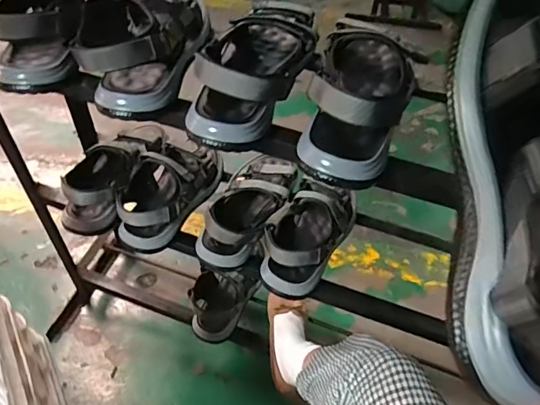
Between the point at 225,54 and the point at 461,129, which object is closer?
the point at 461,129

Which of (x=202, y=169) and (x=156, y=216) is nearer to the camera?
(x=156, y=216)

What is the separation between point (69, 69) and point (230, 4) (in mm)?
1815

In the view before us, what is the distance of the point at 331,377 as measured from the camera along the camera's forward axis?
62.5cm

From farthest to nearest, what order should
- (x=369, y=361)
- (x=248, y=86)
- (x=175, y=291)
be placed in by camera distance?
(x=175, y=291)
(x=369, y=361)
(x=248, y=86)

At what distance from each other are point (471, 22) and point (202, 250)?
0.541 m

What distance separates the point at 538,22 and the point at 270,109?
29.2 cm

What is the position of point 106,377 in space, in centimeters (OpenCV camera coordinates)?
(-36.9, 39.5, 101.0)

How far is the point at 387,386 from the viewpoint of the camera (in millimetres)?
512

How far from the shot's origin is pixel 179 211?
2.475 ft

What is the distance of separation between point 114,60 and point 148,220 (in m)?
0.288

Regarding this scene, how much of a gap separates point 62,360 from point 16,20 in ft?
2.677

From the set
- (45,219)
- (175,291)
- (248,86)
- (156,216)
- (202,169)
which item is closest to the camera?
(248,86)

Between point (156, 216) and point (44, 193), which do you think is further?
point (44, 193)

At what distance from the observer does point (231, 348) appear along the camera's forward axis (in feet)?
3.485

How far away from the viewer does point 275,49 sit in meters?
0.601

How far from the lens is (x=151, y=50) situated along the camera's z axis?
1.660 ft

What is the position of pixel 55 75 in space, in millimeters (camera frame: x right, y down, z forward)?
(-264, -155, 541)

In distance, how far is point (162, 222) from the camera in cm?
72.3

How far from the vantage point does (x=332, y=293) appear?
733 millimetres

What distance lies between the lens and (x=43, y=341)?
1.032m

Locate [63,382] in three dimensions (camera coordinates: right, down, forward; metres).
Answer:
(-0.468, 0.408, 1.009)

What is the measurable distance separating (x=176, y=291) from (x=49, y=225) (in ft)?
1.184
